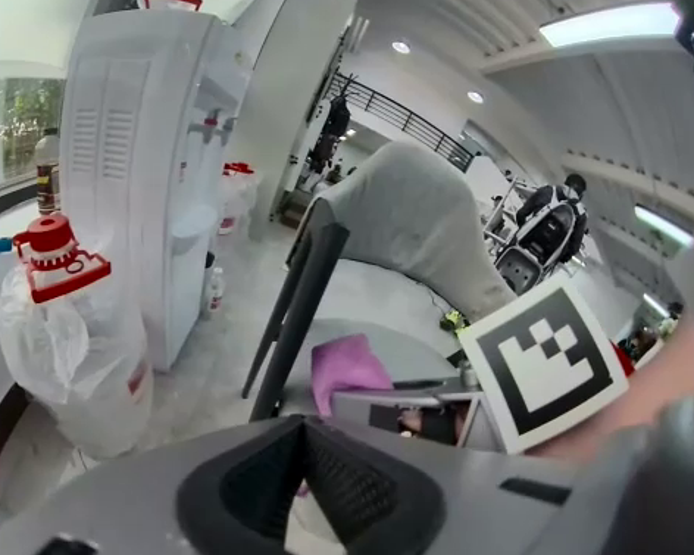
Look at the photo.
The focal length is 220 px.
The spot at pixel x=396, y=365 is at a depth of 37.6 cm.
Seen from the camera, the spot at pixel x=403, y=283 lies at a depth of 247.3 cm.
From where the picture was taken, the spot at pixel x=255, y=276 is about 121.8 cm away.
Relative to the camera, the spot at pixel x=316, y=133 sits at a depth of 226.5 cm.
